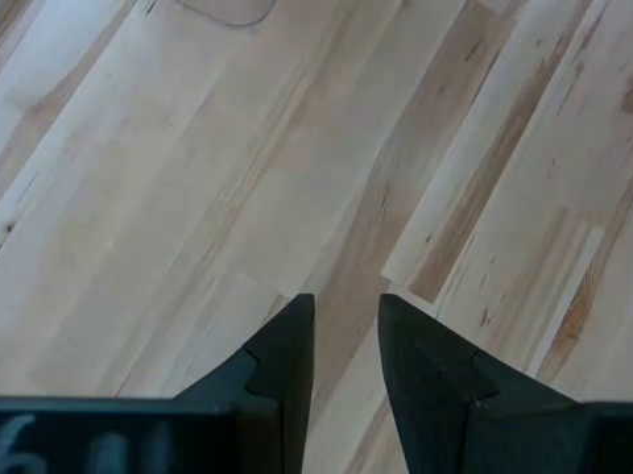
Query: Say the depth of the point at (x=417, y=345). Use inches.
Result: 3.1 inches.
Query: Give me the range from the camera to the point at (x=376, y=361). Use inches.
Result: 11.8 inches.
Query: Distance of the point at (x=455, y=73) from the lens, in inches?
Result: 13.0 inches.
